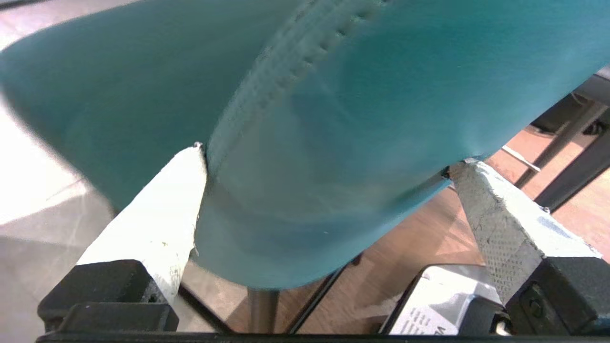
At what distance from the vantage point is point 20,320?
2.250 feet

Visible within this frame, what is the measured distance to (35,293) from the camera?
723 mm

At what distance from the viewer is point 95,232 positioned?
84.7cm
